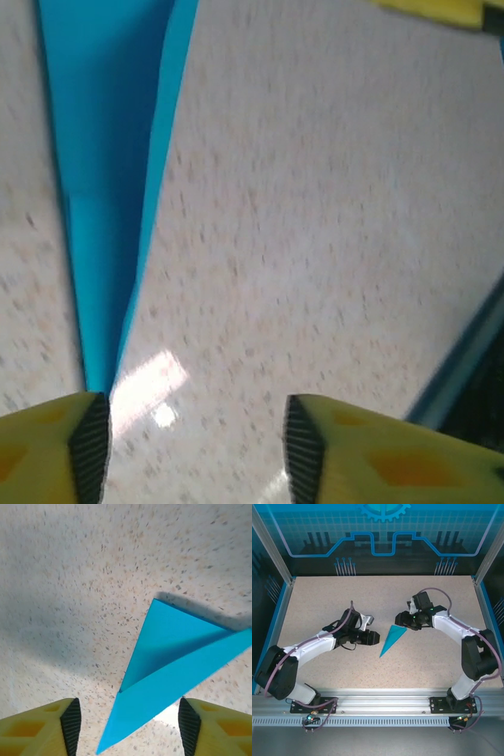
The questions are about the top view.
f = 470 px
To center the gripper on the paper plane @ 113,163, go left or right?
My answer: left.
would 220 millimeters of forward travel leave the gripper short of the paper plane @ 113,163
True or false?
False
